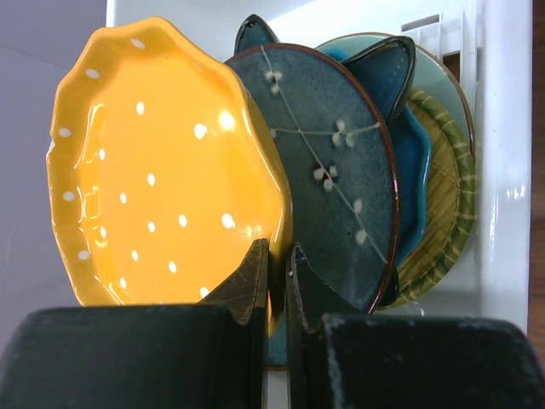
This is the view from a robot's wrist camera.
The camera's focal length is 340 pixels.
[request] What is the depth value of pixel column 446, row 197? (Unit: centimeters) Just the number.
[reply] 21.0
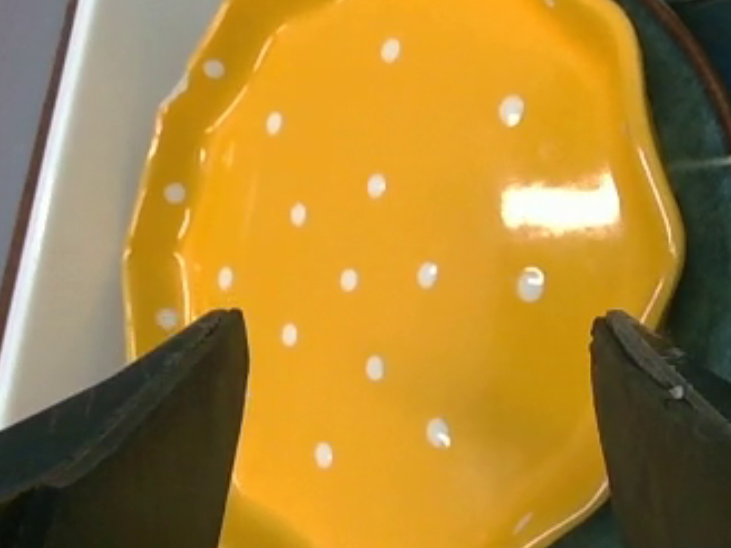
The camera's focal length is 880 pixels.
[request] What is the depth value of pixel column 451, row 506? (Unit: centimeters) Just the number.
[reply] 21.8
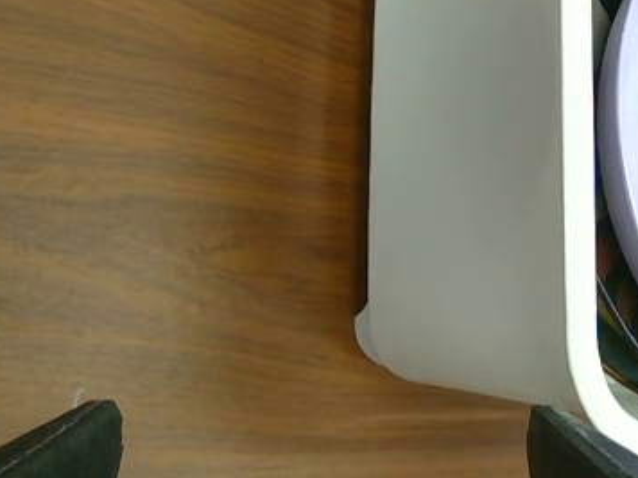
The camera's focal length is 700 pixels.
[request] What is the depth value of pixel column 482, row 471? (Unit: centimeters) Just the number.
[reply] 39.3
